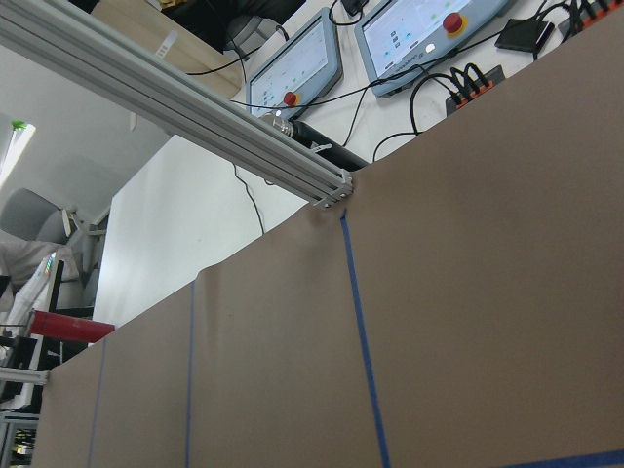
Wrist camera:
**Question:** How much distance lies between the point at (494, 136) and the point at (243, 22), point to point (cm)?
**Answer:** 119.6 cm.

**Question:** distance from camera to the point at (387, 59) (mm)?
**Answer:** 807 mm.

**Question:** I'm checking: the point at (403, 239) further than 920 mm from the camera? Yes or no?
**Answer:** No.

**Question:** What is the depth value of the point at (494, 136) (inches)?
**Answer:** 20.3 in.

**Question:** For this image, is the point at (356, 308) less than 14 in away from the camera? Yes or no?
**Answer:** No.

